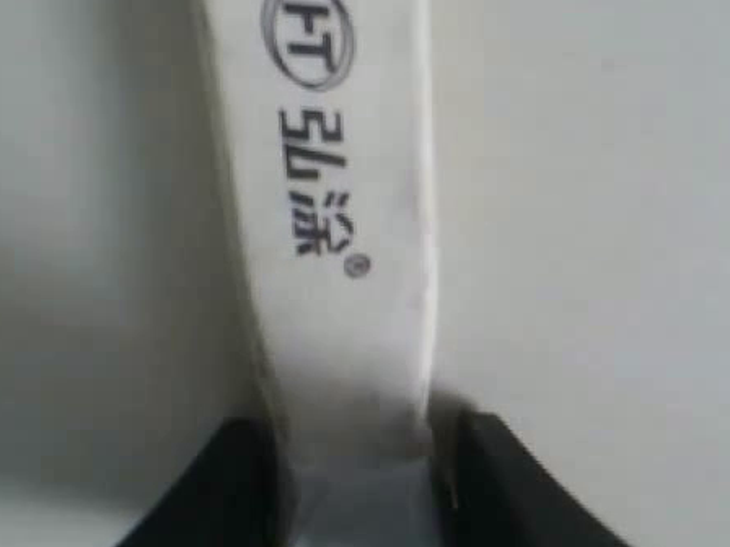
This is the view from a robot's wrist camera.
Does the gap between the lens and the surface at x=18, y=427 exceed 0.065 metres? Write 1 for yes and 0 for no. 1
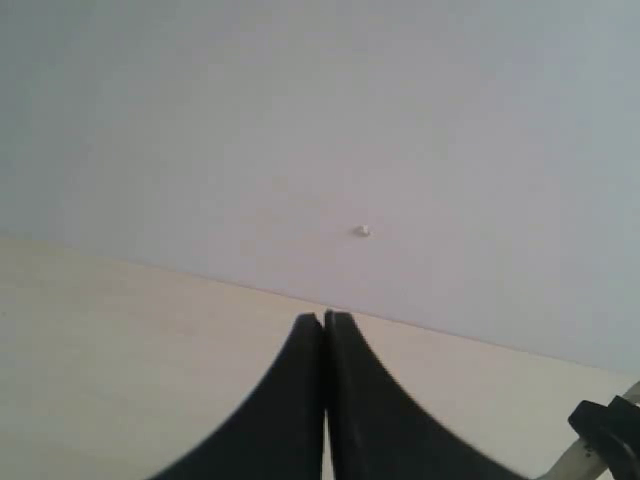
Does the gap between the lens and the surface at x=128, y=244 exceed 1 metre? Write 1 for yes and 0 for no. 0
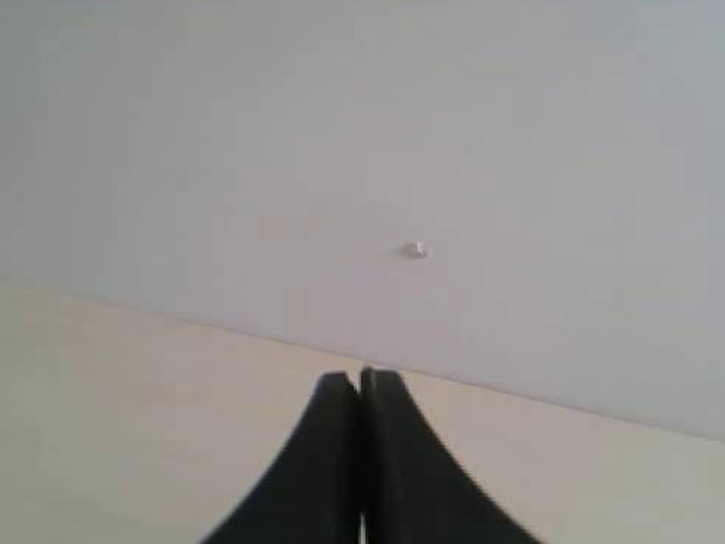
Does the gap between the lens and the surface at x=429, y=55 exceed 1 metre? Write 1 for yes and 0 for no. 0
